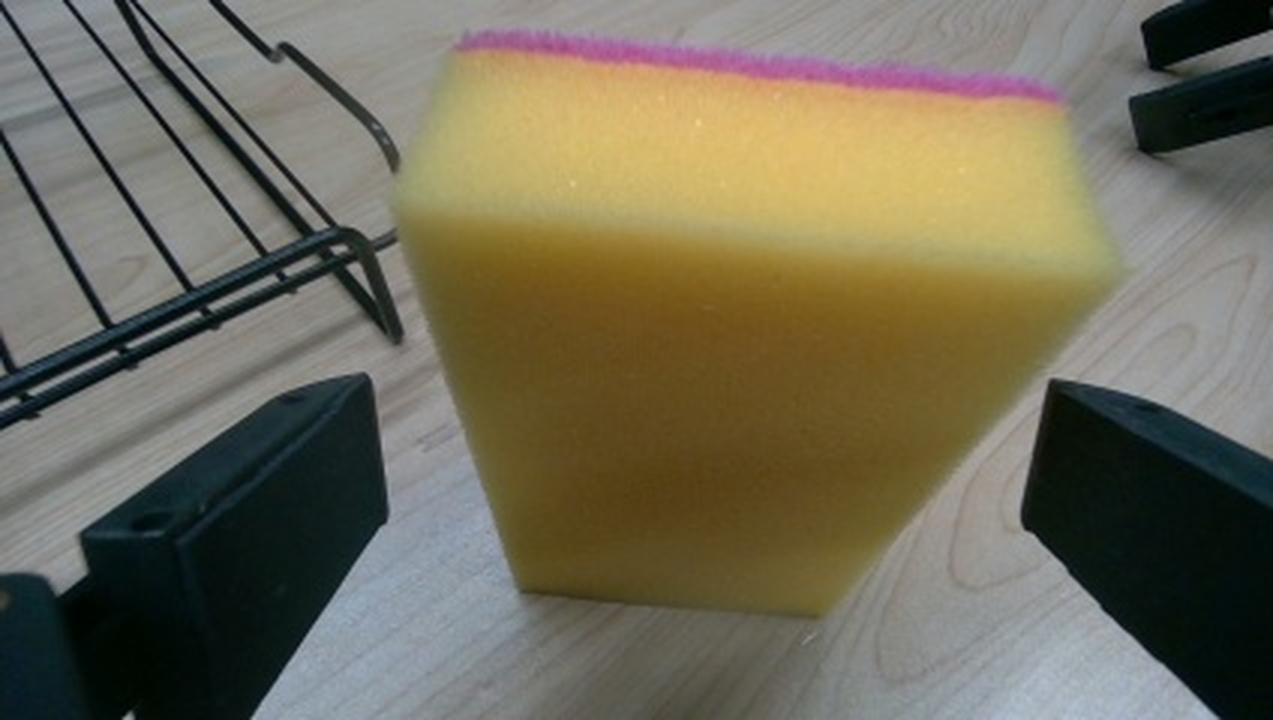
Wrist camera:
required jaw opening for the sponge (cm): 6.6
the sponge depth value (cm): 7.0
measured distance the sponge at x=743, y=346 to the rack at x=181, y=256 (cm): 20.2
distance camera to the rack (cm): 20.0
